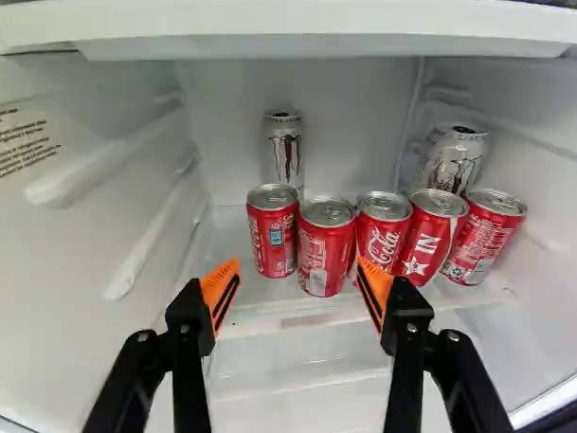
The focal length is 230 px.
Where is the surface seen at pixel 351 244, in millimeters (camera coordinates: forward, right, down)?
(222, 63, 29)

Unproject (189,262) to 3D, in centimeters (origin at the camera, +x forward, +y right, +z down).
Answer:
(31.5, -13.7, 6.5)

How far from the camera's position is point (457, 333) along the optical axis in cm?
11.0

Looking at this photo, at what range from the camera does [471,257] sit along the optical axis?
0.762ft

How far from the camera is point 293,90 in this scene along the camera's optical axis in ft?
1.161

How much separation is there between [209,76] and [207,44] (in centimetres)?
26.0

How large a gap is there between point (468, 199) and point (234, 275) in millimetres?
242

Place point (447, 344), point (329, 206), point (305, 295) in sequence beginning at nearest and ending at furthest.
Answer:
point (447, 344), point (329, 206), point (305, 295)

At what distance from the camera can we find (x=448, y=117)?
31.6 centimetres

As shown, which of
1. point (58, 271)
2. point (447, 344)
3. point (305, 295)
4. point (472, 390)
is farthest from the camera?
point (305, 295)

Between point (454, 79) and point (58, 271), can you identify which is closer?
point (58, 271)

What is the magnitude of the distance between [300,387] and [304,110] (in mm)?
432

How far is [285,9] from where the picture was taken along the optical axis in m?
0.101

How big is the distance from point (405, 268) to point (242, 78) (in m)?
0.342

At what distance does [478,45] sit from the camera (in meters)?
0.124

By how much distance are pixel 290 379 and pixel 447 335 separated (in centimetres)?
30.0

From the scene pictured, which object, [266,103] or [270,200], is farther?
[266,103]

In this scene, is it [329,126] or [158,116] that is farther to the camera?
[329,126]

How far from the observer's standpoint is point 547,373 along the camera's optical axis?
212 mm

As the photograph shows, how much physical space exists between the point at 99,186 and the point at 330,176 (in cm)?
34.7

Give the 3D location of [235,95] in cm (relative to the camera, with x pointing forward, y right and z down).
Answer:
(35.0, -8.0, -18.3)

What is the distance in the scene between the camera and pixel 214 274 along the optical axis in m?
0.162

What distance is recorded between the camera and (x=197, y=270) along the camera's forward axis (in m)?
0.335
